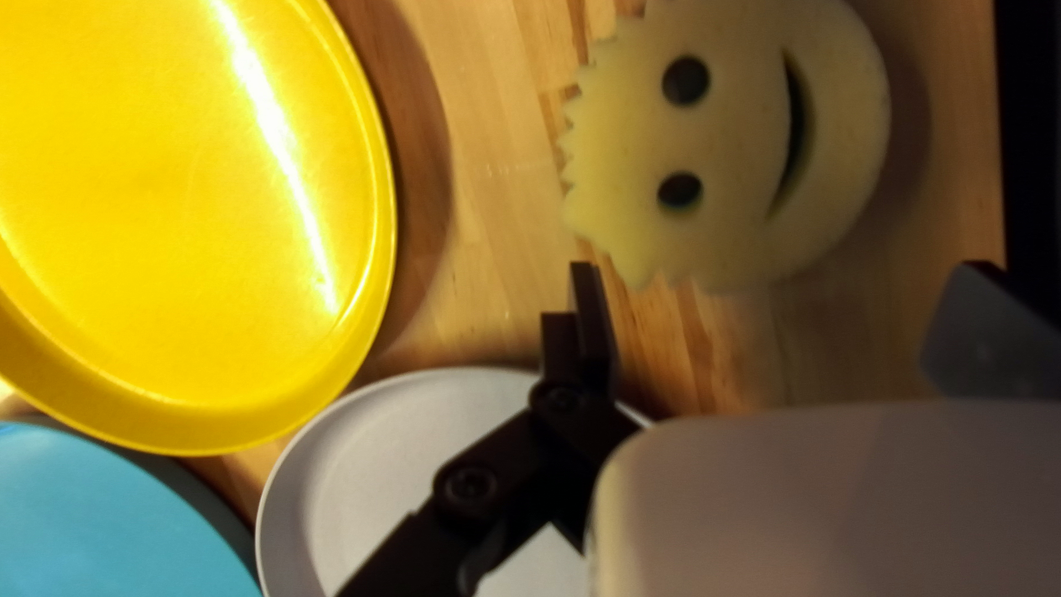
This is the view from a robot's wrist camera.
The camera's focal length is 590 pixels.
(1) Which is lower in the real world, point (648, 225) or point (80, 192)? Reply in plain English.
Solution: Of point (648, 225) and point (80, 192), point (80, 192) is lower.
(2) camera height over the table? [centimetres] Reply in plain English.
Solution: The lens's height over the table is 23.3 centimetres.
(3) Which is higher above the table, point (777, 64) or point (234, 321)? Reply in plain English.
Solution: Of point (777, 64) and point (234, 321), point (777, 64) is higher.
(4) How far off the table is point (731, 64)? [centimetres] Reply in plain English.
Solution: Relative to the table, the height of point (731, 64) is 3.8 centimetres.
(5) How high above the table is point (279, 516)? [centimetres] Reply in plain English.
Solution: Measured up from the table, point (279, 516) is at 1.8 centimetres.
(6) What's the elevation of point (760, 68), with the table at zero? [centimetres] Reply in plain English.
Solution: Point (760, 68) is 3.8 centimetres above the table.
